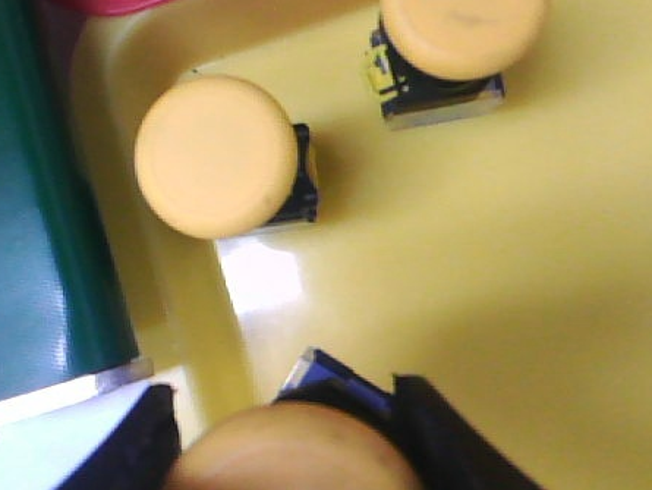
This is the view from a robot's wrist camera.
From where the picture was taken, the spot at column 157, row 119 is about 16.7 cm away.
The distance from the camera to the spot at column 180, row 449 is 10.4 cm.
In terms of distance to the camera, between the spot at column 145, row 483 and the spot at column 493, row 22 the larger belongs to the spot at column 493, row 22.
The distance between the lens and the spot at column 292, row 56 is 24.5 cm.
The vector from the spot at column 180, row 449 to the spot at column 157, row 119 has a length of 8.8 cm.
